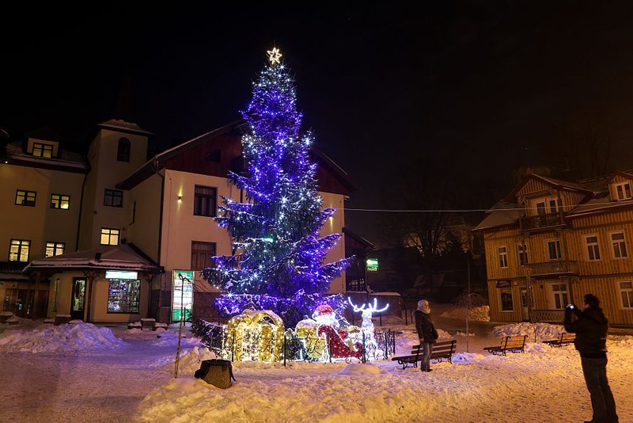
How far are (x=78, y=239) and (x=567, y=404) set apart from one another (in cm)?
3569

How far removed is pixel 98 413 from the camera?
7766mm

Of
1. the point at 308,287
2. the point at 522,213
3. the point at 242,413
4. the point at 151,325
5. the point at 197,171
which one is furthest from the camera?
the point at 522,213

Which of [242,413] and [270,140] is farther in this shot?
[270,140]

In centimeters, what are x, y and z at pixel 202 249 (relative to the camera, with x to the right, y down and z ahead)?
(-717, 241, 2861)

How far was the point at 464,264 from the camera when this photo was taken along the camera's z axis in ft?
176

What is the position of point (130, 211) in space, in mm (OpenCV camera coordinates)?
(-13554, 29, 33312)

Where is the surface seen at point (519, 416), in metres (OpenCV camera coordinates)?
(3.69, 3.71, 8.28)

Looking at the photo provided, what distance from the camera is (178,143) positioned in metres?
35.6

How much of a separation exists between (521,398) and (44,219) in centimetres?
3577

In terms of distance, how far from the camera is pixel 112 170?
3412cm

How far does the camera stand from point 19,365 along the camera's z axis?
12859 mm

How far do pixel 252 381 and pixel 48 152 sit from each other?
33.7 metres

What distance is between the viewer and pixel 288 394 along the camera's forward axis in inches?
332

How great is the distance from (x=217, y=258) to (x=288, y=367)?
6509 mm

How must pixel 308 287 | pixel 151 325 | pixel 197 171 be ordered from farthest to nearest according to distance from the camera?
1. pixel 197 171
2. pixel 151 325
3. pixel 308 287

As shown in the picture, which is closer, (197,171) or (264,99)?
(264,99)

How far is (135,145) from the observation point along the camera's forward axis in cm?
3512

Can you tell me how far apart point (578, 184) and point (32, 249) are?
41.6 meters

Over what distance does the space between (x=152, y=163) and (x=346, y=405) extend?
23532 millimetres

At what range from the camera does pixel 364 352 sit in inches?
588

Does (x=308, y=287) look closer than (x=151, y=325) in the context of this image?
Yes

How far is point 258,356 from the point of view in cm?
1409
